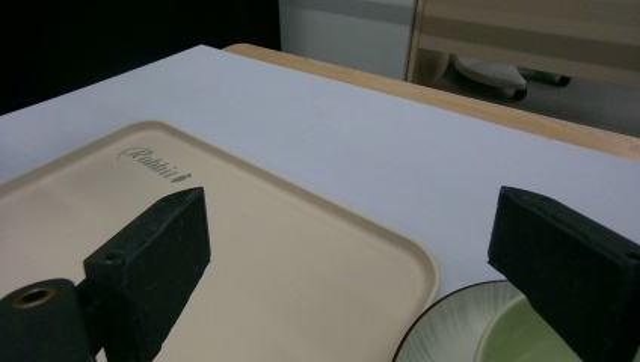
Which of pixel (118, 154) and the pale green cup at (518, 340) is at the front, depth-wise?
the pale green cup at (518, 340)
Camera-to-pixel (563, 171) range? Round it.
13 inches
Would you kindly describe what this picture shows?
Two dark gripper fingers are held above a white tabletop with a beige tray on the left and a pale green dish on a dark-rimmed plate at the lower right.
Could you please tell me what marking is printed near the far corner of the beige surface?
The word "Rabbit" is printed there in grey decorative lettering, with a small dark motif beside it.
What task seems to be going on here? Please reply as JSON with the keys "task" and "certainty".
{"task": "possibly handling or arranging tableware on a table", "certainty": "low"}
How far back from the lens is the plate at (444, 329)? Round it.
7 inches
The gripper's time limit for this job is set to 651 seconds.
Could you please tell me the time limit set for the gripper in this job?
The time limit is set to 651 seconds.
